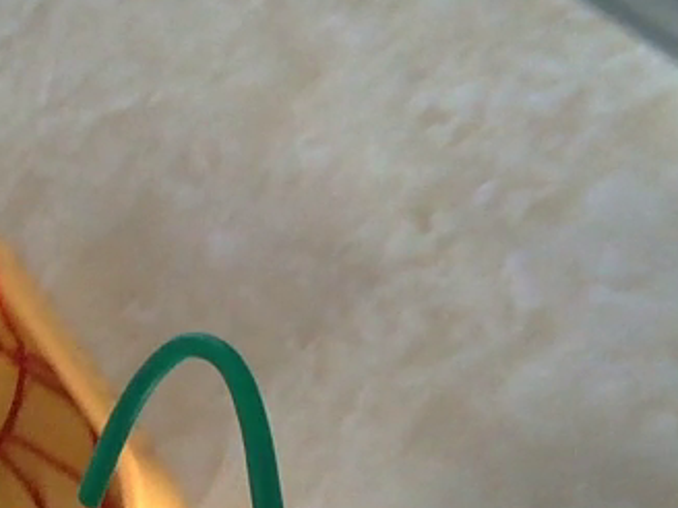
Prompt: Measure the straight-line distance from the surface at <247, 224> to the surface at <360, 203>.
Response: 5.3 centimetres

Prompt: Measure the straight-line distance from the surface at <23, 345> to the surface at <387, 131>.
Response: 19.4 centimetres

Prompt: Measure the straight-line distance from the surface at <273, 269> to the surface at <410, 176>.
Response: 7.1 centimetres

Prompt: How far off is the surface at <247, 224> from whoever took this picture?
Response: 36.9 centimetres

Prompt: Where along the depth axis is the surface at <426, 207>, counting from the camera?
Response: 34.7 centimetres

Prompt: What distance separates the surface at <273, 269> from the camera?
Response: 35.7 centimetres

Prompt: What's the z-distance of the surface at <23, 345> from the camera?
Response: 36.7 centimetres

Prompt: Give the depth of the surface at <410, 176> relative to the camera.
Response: 35.5 centimetres

